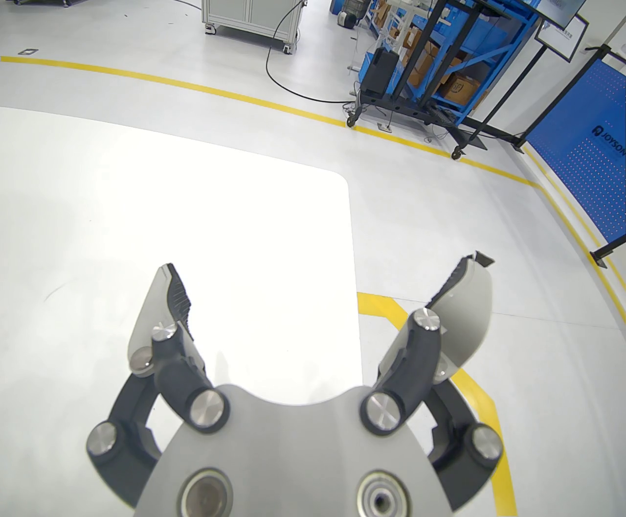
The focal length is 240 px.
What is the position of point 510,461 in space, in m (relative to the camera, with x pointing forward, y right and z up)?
(0.782, 0.803, -0.812)

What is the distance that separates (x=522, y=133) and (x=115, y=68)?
3936 mm

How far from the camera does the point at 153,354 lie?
0.078 meters

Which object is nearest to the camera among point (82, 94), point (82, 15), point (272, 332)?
point (272, 332)

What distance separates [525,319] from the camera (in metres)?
1.154

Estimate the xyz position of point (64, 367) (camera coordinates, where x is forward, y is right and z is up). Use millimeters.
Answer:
(211, -227, -113)

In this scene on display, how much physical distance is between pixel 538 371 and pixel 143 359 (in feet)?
5.260

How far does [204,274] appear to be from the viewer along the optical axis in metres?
0.290

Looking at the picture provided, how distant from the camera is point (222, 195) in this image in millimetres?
357

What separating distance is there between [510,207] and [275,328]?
87.21 inches

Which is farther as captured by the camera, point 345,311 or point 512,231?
point 512,231

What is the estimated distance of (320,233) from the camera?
0.362 meters

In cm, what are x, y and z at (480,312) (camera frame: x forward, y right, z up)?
(7.5, 6.0, -2.1)

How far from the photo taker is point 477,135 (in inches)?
91.52

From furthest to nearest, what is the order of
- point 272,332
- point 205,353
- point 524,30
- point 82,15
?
1. point 82,15
2. point 524,30
3. point 272,332
4. point 205,353

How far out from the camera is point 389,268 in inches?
44.14

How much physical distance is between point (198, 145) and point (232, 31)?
10.172ft

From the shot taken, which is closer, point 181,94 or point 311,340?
point 311,340

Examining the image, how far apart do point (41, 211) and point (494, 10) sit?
2587mm

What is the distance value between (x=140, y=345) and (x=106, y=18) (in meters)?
3.690

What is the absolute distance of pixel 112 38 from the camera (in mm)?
1903

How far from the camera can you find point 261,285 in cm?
29.9

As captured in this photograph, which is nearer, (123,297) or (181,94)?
(123,297)
